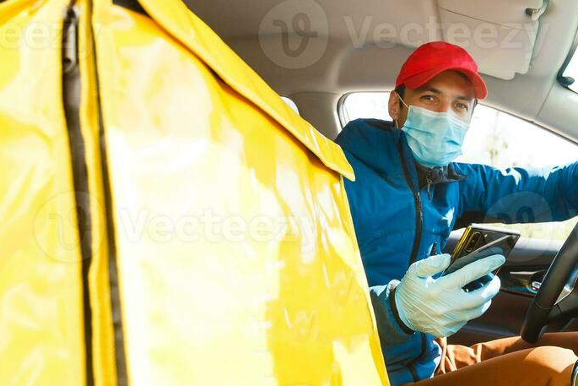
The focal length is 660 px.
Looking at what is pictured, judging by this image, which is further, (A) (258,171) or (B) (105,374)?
(A) (258,171)

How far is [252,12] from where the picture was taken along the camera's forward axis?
7.56 feet

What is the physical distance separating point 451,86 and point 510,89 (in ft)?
1.99

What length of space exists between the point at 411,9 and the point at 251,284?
1.74 meters

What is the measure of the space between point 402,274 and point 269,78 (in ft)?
3.79

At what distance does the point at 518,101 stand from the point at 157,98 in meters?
1.93

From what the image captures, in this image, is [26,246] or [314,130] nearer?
[26,246]

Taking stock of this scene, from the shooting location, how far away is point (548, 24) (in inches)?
77.6

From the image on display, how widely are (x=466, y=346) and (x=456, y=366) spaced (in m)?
0.27

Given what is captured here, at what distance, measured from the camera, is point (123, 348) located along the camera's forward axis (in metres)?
0.43

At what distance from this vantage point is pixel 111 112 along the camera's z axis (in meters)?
0.47

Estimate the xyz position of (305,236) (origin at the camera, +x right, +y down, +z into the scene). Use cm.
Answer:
(2, 5, 71)

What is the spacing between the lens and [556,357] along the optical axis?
1.30m

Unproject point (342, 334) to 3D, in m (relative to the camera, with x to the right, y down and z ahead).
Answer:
(0.06, 0.16, 0.74)

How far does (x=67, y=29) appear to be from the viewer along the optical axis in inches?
19.8

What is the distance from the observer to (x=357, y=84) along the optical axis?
8.12 ft

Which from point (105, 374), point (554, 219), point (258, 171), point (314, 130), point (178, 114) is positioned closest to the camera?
point (105, 374)

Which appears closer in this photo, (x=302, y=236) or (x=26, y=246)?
(x=26, y=246)

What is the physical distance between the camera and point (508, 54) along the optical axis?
2.15 metres

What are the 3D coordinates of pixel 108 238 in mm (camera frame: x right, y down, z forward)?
(-118, 31, 451)

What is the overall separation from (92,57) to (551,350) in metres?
1.18

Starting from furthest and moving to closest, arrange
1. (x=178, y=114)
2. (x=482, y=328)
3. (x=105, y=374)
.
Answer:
(x=482, y=328) > (x=178, y=114) > (x=105, y=374)

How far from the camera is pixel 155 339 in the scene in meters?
0.45
